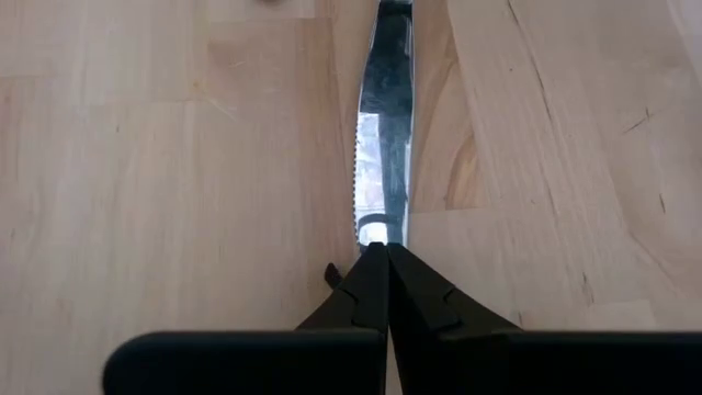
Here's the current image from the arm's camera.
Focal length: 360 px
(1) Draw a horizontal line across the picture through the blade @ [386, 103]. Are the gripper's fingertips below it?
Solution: Yes.
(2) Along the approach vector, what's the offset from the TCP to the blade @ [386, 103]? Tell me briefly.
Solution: 4.3cm.
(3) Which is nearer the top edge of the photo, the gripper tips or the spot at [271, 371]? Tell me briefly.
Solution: The gripper tips are closer to the top edge than the spot at [271, 371].
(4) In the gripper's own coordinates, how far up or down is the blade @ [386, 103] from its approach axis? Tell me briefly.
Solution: 4.4cm up in the wrist view.
